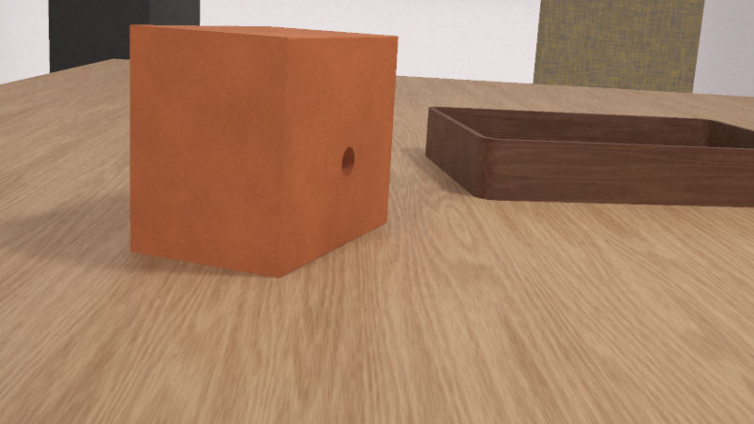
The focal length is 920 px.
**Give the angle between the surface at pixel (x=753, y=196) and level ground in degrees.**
90

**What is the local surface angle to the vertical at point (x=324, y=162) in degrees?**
0

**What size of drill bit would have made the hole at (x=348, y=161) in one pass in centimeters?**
1.3

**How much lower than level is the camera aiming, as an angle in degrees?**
12

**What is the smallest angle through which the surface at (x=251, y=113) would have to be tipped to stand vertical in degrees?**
0

